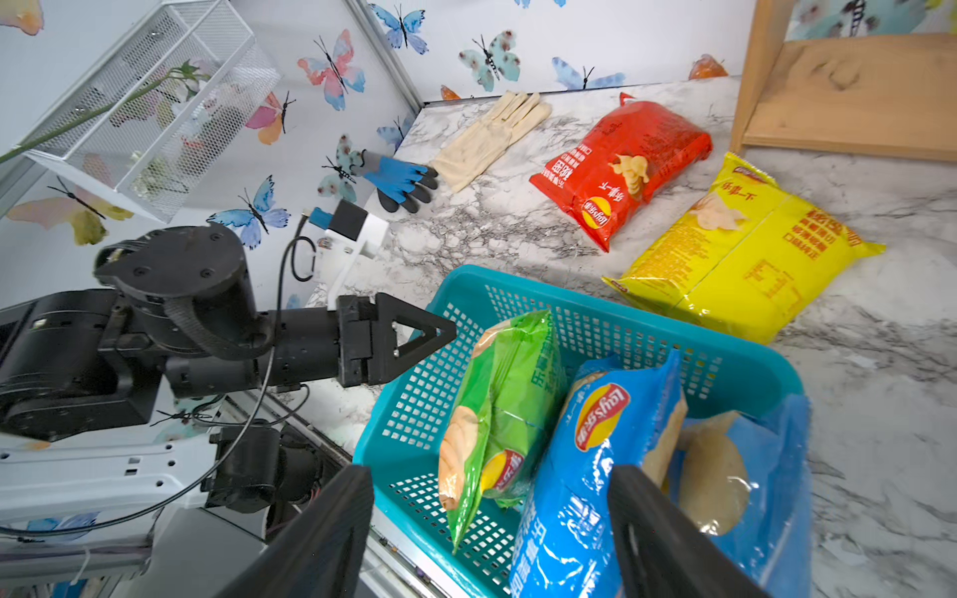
Considering only the image's vertical axis, the way the teal basket @ (735, 374) lies from the yellow bag @ (752, 252) is down.
Relative to the gripper, the green chip bag @ (510, 397) is on the right.
The horizontal direction the green chip bag @ (510, 397) must move in the image to reach the teal basket @ (735, 374) is right.
In the image, the green chip bag @ (510, 397) is, relative to the yellow bag @ (752, 252), on the left.
